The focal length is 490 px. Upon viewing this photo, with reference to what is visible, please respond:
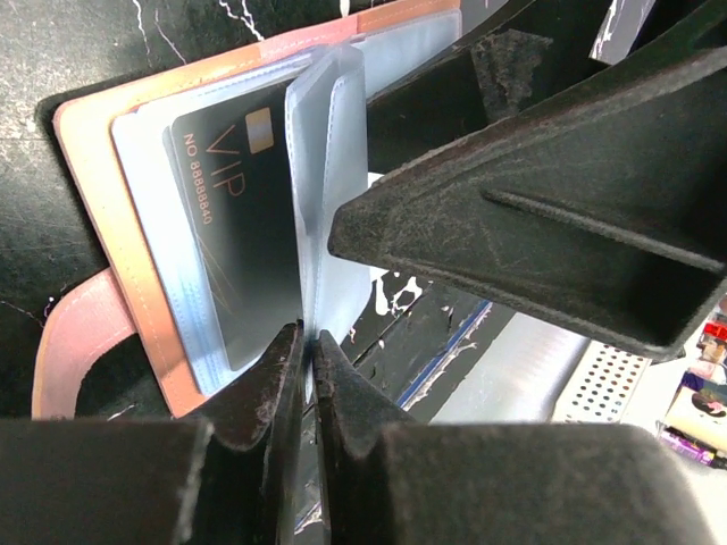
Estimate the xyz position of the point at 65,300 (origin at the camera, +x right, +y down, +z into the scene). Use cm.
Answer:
(-7.3, 0.7, 11.3)

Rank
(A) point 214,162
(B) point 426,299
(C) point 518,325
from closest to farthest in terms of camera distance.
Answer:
(A) point 214,162, (B) point 426,299, (C) point 518,325

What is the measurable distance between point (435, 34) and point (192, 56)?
10.8cm

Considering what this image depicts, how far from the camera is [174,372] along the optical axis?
0.482 feet

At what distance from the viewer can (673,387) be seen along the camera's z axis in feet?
8.911

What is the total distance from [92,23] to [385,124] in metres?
0.093

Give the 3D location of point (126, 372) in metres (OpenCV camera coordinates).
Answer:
(-0.069, 0.029, 0.136)

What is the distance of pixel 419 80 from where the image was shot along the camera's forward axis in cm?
15.9

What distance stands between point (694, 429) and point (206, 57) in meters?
3.130

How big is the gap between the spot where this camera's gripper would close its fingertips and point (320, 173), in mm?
52

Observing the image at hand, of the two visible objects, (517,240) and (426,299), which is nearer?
(517,240)

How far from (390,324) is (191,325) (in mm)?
133

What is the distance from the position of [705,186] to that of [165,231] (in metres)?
0.124

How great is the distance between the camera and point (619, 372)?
770 mm

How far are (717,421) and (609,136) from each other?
10.331 feet

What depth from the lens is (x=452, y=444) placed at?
34mm

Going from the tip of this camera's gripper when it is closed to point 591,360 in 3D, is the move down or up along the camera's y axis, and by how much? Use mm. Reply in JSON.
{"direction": "down", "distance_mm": 116}

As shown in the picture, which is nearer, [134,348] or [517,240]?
[517,240]

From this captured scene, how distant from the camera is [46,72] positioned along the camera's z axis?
0.312ft

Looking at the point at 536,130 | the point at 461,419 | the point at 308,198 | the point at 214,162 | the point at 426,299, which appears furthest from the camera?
the point at 461,419

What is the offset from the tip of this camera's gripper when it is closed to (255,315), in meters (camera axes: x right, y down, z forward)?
(-0.020, -0.005, 0.018)

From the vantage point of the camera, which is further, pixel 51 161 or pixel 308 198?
pixel 308 198

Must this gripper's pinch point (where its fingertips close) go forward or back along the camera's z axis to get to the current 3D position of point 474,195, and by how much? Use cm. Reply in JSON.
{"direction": "back", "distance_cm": 4.1}

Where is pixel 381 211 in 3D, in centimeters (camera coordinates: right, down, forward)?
(0.4, -1.3, 10.8)

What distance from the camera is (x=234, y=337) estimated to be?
16.2 centimetres

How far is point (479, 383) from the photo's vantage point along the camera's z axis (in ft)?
1.402

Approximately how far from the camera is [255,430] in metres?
0.072
